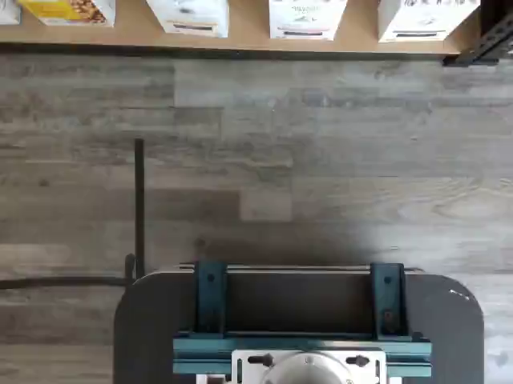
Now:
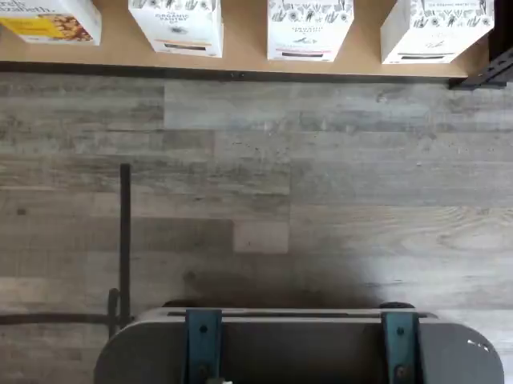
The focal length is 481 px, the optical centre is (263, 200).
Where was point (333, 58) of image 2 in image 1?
[331, 36]
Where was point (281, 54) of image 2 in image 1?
[283, 32]
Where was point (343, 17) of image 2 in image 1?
out of view
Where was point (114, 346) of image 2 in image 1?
[131, 291]
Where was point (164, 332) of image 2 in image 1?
[176, 282]
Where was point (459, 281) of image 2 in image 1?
[453, 247]
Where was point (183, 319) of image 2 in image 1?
[192, 270]
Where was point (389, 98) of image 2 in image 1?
[386, 74]
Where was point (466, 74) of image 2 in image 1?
[458, 51]
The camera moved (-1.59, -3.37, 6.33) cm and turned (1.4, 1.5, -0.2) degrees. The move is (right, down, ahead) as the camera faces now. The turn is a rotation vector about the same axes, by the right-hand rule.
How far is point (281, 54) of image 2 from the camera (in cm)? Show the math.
Match in image 1: (283, 32)
Lens distortion: small
Corrected for the turn = (283, 32) rotated by (-1.4, -1.5, 0.2) degrees = (271, 45)
Parallax in x = 271 - 281 = -10 px
Pixels from centre = 271 - 263 = 8 px
Depth = (focal length * move right - pixels from centre * move ahead) / parallax = (481 * (-1.59) - 8 * 6.33) / (-10) = (-764.79 - 50.64) / (-10) = -815.43 / (-10) = 81.5 cm
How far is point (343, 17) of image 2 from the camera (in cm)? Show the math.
Match in image 1: out of view, so can't triangulate
Depth by eye ≈ 68.8 cm
